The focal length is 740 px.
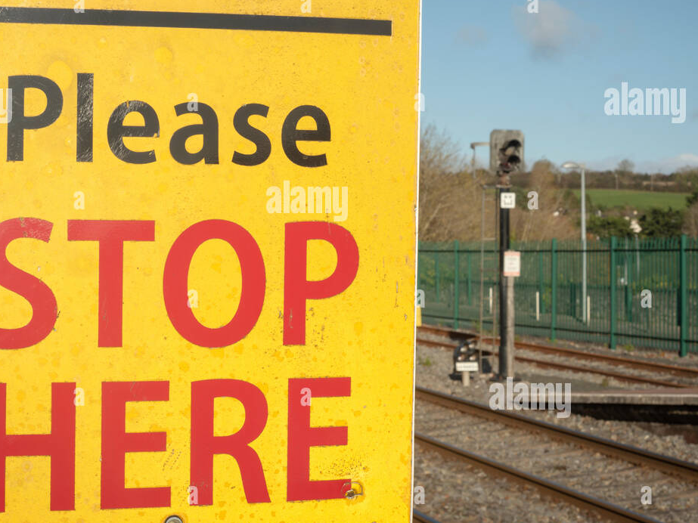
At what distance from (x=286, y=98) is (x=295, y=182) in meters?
0.23

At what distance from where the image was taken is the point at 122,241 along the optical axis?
1933mm

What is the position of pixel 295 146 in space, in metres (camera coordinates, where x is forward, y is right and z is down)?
(2.03, -0.15, -0.32)

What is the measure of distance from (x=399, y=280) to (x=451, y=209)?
1448 inches

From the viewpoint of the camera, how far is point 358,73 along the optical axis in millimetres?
2060

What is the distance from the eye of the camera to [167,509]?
1957 mm

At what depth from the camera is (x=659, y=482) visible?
320 inches

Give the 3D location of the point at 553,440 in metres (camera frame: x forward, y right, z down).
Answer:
(10.03, 2.68, 2.35)

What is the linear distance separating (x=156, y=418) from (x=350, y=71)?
3.56 feet

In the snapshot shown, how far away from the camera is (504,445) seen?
984 cm

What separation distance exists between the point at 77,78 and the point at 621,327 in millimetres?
19716

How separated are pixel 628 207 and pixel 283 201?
227 feet

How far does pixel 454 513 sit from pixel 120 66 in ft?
20.5

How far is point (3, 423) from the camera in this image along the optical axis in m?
1.88

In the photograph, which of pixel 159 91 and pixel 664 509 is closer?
pixel 159 91

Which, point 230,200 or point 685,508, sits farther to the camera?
point 685,508

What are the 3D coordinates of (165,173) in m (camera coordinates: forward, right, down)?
(1.96, -0.49, -0.24)

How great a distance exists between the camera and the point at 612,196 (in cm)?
7219

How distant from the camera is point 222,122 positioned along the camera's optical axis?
1.99 metres

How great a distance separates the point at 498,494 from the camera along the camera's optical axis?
25.7ft

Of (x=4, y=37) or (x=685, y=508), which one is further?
(x=685, y=508)

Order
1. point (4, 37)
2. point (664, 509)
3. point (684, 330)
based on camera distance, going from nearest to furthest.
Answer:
1. point (4, 37)
2. point (664, 509)
3. point (684, 330)

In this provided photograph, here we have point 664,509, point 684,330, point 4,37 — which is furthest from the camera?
point 684,330
